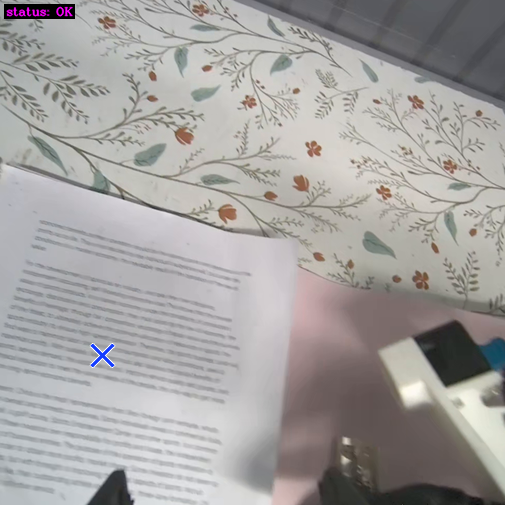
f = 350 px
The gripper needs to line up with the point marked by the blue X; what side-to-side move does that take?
left 7.5 cm

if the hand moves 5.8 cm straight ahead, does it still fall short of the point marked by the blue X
yep

